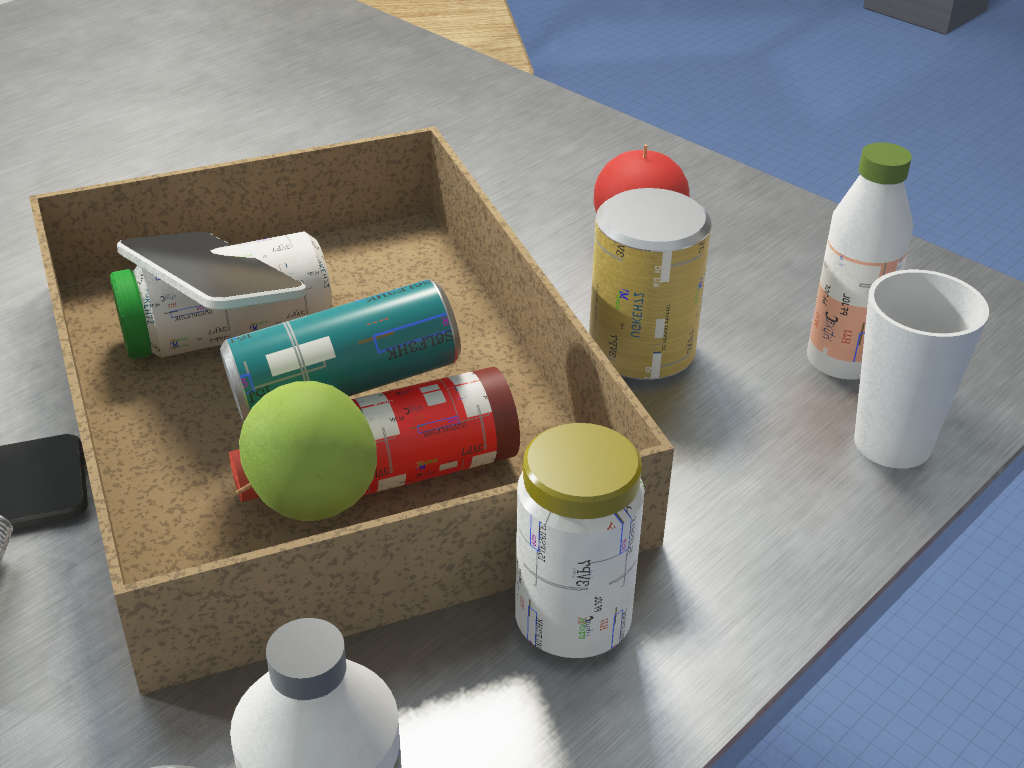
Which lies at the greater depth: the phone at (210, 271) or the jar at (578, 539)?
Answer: The phone
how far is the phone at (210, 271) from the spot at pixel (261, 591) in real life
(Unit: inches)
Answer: Approximately 10.2 in
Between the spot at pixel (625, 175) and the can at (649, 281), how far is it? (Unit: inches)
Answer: Approximately 6.8 in
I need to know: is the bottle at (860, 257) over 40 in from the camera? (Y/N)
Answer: N
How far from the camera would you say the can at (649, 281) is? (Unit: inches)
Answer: Approximately 32.8 in
